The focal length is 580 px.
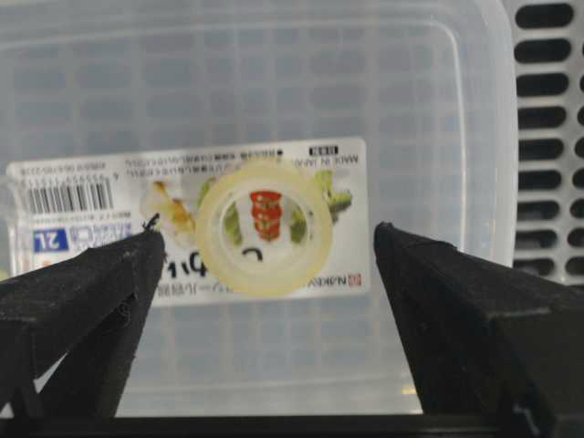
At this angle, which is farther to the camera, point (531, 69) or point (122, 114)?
point (531, 69)

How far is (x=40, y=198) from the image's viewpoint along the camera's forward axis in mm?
190

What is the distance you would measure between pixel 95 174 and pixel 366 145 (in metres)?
0.088

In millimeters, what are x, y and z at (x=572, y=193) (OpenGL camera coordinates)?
(129, 9, -256)

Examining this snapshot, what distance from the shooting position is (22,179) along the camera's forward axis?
0.188m

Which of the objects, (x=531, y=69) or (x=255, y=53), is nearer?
(x=255, y=53)

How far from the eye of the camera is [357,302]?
200 mm

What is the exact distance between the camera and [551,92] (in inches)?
9.62

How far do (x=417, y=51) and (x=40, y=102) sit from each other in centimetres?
12.0

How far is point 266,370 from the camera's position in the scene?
8.16 inches

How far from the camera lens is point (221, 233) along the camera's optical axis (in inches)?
7.47

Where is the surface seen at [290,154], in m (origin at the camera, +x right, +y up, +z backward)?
(0.003, 0.019, -0.187)

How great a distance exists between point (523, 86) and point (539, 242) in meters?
0.073

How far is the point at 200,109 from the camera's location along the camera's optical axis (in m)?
0.183

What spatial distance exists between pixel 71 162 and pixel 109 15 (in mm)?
48

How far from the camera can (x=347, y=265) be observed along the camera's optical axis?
196 millimetres

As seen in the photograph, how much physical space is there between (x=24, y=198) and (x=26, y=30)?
0.053 m

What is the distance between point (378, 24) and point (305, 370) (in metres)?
0.120

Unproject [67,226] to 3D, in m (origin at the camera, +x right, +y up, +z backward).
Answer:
(-0.071, -0.004, -0.192)

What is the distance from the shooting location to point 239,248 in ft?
0.629
